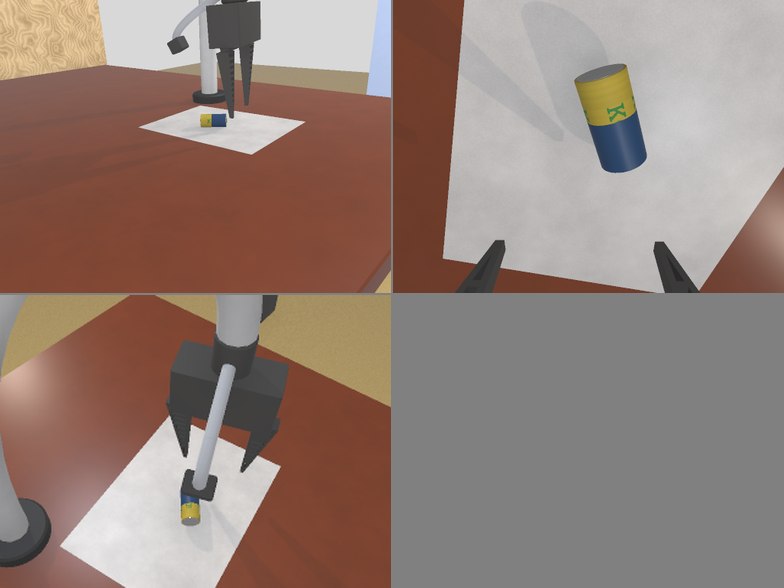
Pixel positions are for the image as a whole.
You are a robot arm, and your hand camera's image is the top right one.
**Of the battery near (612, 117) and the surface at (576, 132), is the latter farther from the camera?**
Yes

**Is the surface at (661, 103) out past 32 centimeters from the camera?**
No

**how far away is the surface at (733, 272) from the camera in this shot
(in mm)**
About 218 millimeters

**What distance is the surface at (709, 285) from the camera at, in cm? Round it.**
About 22 centimeters

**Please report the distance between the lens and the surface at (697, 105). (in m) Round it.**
About 0.15 meters

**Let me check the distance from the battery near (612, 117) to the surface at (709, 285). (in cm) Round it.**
About 18 centimeters

